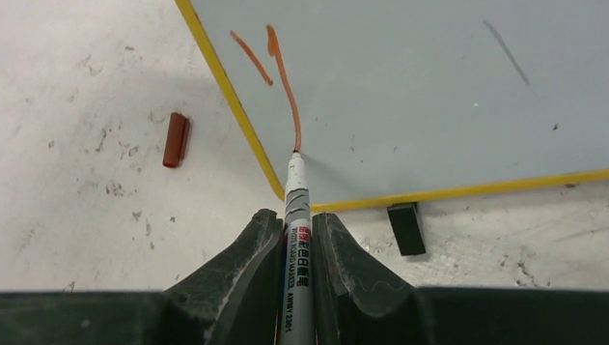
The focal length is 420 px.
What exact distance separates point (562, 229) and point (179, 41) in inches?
12.50

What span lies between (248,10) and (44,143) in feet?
0.993

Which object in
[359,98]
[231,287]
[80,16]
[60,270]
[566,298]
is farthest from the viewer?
[80,16]

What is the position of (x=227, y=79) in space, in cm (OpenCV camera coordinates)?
(-3.5, -4.2, 18.7)

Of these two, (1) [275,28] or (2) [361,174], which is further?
(2) [361,174]

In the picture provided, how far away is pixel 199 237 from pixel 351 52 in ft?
0.550

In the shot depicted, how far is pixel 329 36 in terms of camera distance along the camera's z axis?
0.167 m

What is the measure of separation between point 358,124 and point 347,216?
72mm

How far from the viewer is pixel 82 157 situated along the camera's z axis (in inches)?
13.84

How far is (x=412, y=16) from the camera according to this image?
0.157 metres

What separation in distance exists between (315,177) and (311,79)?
0.057 m

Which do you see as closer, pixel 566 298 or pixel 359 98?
pixel 566 298

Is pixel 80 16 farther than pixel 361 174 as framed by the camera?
Yes

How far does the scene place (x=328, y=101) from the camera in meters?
0.188

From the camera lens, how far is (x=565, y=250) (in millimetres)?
200

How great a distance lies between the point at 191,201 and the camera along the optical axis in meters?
0.293

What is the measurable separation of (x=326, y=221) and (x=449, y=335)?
9.5 centimetres

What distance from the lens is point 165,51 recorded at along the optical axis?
0.363m

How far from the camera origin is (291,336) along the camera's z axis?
93 millimetres

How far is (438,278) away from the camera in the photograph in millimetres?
217

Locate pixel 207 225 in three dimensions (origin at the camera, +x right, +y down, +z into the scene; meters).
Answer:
(-0.065, 0.035, 0.280)

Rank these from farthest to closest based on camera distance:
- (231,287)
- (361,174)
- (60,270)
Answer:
1. (60,270)
2. (361,174)
3. (231,287)

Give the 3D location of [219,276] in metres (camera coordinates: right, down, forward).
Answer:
(-0.017, 0.021, 0.085)
